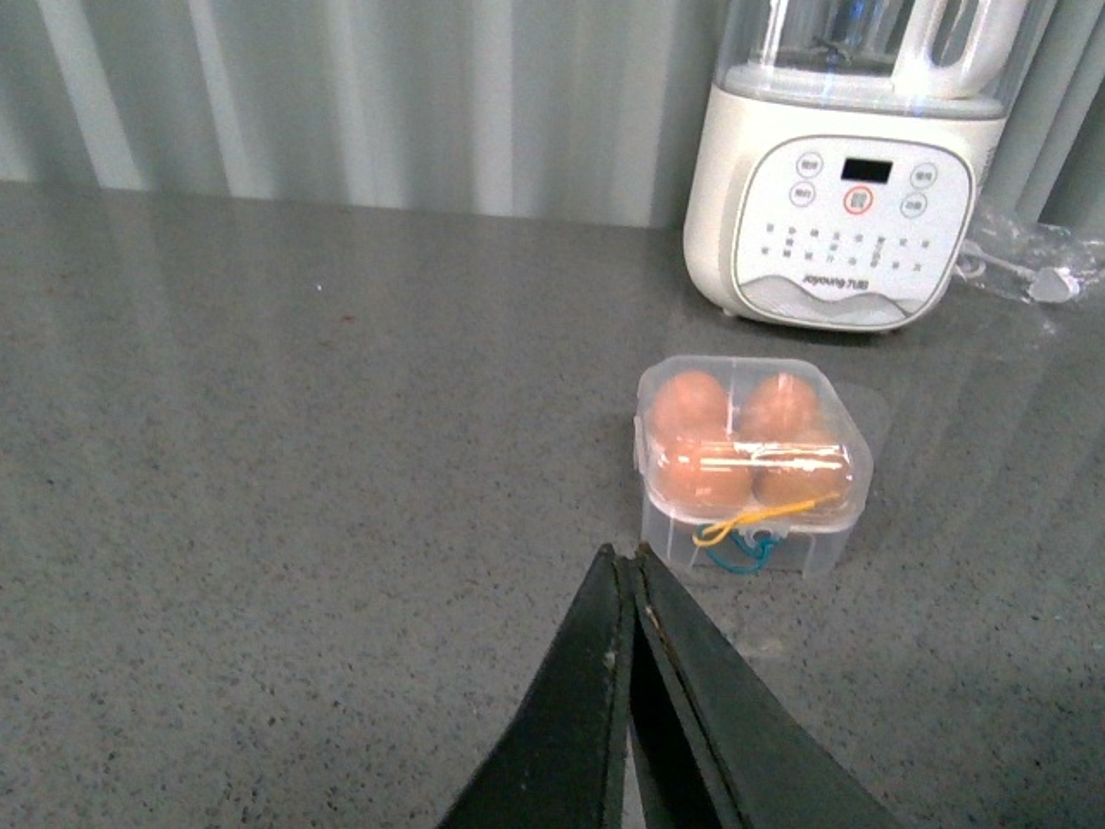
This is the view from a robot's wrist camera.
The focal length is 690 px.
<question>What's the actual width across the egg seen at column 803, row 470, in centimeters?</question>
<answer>My estimate is 3.7 centimeters.</answer>
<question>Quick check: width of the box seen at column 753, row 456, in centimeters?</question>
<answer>Just about 10.1 centimeters.</answer>
